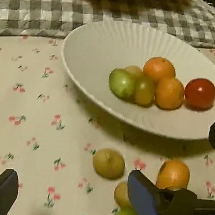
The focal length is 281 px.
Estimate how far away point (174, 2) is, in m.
0.446
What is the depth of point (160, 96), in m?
0.289
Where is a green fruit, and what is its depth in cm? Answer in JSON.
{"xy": [121, 82], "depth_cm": 27.7}
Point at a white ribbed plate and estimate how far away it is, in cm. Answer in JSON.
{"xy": [99, 45], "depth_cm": 33.5}
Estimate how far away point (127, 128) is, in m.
0.273
